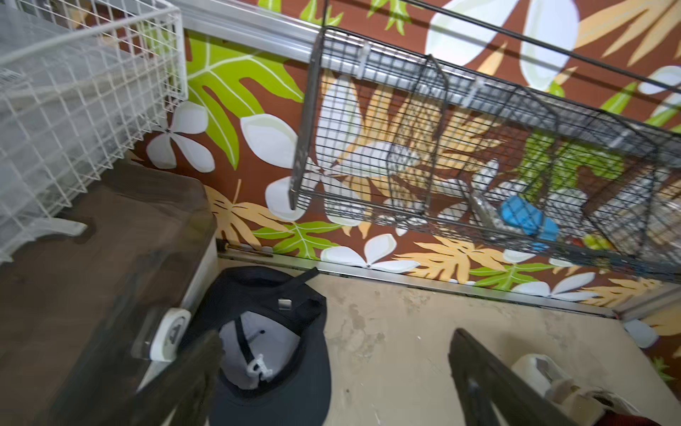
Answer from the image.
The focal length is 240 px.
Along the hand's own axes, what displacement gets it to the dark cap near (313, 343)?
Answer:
left 3.8cm, down 24.9cm, forward 17.8cm
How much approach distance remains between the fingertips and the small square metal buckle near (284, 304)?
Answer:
21.5cm
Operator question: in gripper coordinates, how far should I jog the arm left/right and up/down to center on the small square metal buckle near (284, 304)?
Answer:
left 8.5cm, down 21.1cm
